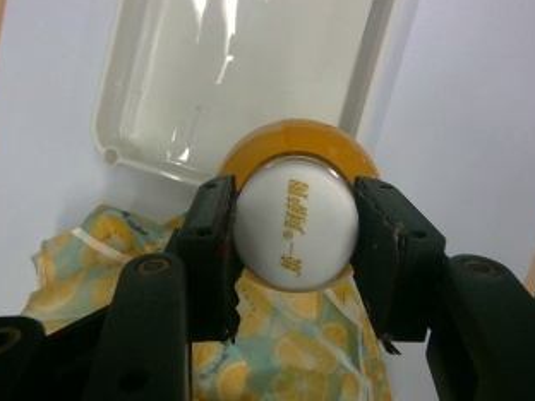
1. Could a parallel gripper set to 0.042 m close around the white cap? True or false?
True.
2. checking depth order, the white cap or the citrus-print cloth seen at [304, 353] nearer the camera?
The white cap.
